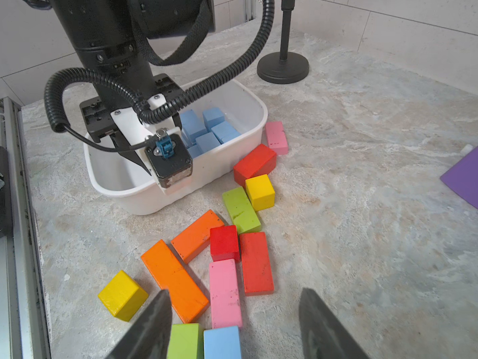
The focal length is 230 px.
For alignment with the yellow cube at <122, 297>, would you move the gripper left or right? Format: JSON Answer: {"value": "left"}
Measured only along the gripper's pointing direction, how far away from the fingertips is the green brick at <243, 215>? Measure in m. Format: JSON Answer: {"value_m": 0.164}
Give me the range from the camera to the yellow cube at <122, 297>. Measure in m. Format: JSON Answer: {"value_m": 0.220}
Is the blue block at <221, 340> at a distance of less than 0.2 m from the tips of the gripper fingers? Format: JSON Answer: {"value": true}
